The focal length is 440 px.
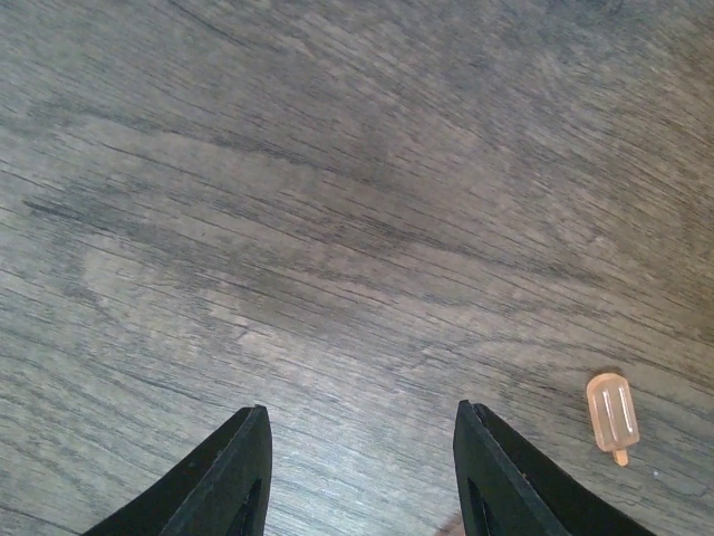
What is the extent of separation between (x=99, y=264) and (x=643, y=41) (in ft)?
0.643

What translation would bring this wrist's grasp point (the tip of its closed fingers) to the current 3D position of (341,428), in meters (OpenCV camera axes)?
(-0.007, 0.020, 0.057)

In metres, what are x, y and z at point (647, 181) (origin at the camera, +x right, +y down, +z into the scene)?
(0.101, -0.032, 0.153)

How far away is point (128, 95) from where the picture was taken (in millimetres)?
135

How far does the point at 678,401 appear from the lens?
162 mm

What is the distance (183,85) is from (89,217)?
0.168ft

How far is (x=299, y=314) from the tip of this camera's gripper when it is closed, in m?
0.059

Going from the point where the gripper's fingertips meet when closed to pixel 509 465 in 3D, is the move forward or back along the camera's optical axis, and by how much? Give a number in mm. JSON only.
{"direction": "back", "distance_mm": 31}

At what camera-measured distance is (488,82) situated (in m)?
0.144

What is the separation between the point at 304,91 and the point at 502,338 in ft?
0.351

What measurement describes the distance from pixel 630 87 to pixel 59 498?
0.786 ft

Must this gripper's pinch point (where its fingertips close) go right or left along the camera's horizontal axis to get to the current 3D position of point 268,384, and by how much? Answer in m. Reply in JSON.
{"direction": "left", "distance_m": 0.032}

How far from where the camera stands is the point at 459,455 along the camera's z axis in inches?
3.56

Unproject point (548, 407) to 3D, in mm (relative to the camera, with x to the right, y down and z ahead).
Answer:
(68, 49, 158)

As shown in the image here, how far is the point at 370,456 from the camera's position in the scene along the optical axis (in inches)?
6.05

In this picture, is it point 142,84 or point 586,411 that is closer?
point 142,84

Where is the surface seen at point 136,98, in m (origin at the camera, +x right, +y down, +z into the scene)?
(-0.070, -0.054, 0.136)

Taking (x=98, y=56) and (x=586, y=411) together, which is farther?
(x=586, y=411)

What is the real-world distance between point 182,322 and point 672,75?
0.187 m

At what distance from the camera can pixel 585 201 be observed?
0.151 metres

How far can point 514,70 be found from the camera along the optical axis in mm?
145

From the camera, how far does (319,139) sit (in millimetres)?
142

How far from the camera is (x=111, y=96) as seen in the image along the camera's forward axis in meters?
0.135

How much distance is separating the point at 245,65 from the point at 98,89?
0.151 feet
